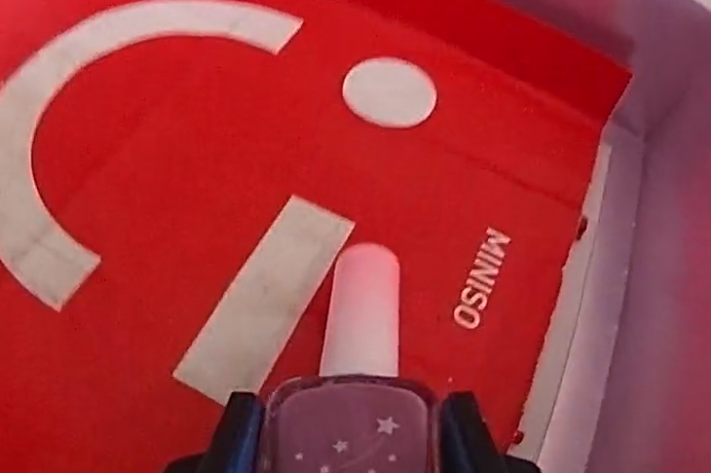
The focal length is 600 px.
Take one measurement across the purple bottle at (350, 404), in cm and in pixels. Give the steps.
Actual span ≈ 3.2 cm
Edge pixels: (268, 404), (435, 404)
Span in the image = 435 − 268 = 167 px
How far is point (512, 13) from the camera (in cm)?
19.2
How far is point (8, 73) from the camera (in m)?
0.18
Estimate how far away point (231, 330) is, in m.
0.15
